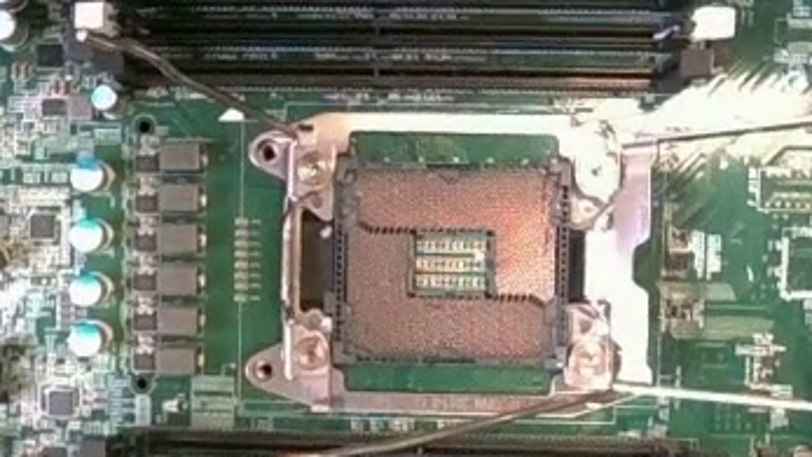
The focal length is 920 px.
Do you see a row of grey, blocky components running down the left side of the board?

Yes

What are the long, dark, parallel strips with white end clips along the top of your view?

Memory slots

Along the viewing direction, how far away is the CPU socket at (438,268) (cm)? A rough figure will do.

23cm.

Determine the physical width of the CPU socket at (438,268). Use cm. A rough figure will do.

9cm.

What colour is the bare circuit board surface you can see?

Green

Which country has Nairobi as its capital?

Kenya

